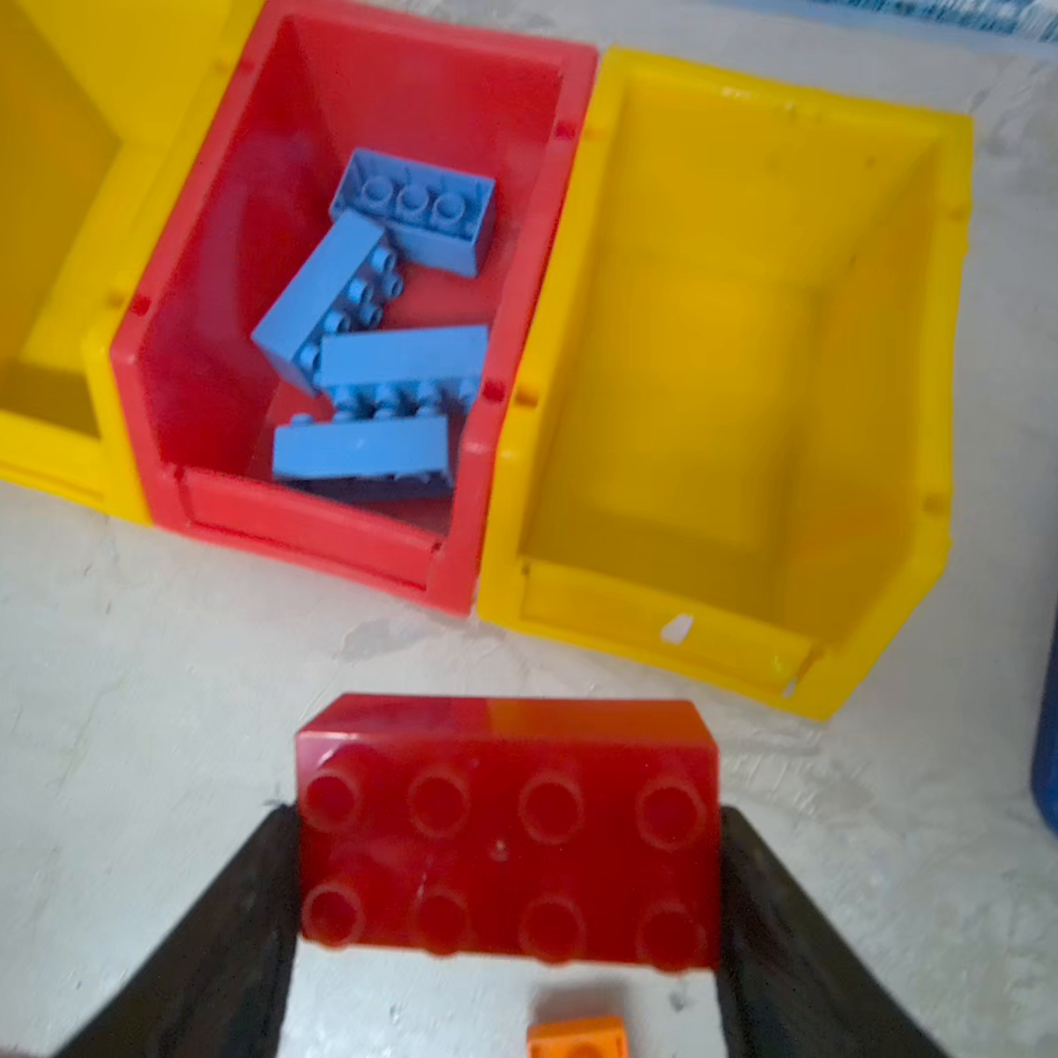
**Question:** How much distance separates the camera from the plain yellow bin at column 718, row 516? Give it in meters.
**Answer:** 0.234 meters.

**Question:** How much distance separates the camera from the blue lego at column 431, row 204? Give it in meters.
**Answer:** 0.254 meters.

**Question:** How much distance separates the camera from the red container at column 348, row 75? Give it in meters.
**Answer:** 0.225 meters.

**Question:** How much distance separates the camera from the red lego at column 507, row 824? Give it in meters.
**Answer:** 0.087 meters.

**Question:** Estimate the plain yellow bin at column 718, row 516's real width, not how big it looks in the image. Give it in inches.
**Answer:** 4.7 inches.

